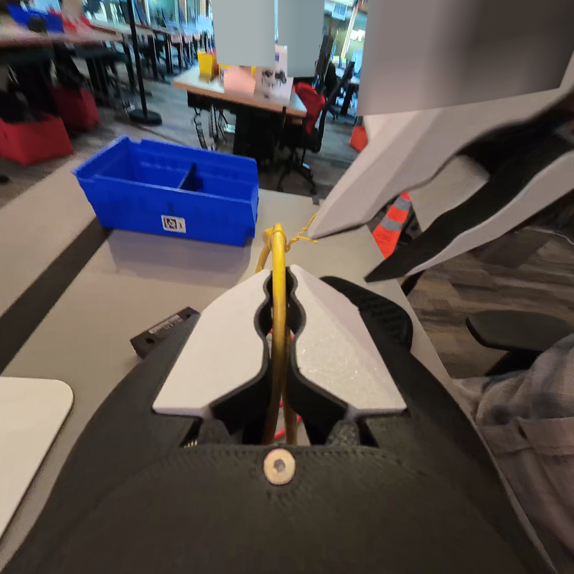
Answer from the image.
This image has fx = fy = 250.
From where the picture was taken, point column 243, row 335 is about 8 cm away.
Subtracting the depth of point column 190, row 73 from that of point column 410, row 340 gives -125 cm.
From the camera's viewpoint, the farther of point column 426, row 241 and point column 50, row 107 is point column 50, row 107.
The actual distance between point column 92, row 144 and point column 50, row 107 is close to 46 cm.
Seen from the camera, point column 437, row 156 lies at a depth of 9 cm.
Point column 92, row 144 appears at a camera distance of 239 cm.
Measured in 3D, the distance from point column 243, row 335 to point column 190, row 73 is 219 cm.
